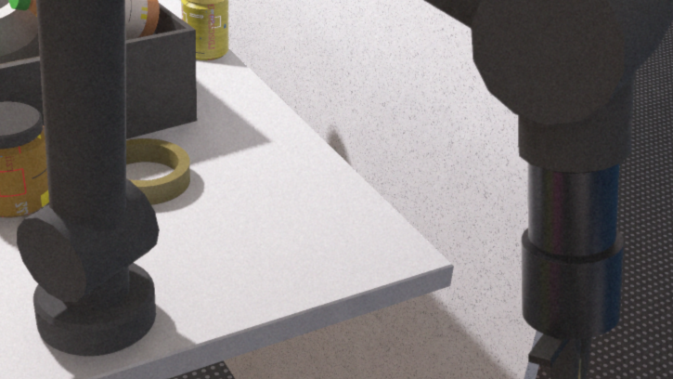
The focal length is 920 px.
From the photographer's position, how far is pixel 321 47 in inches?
53.43

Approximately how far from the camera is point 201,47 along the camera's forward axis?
1260 mm

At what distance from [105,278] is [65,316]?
54 mm

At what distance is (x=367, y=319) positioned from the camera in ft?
4.662

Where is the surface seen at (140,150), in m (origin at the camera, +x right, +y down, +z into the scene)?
(-0.219, -0.044, 1.037)

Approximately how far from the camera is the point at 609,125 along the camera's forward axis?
0.459m

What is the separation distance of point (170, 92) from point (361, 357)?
0.587 metres

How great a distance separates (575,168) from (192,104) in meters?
0.721

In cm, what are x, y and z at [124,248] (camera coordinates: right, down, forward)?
(-17.3, 4.8, 75.5)

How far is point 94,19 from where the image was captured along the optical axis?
2.070ft

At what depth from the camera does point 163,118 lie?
1102 mm

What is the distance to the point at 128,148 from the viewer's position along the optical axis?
3.376ft

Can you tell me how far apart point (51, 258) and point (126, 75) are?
1.167 ft

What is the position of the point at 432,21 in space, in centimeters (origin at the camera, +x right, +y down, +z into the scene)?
(11.4, -20.0, 109.7)

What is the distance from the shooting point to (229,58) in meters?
1.288

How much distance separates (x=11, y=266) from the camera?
87.5cm
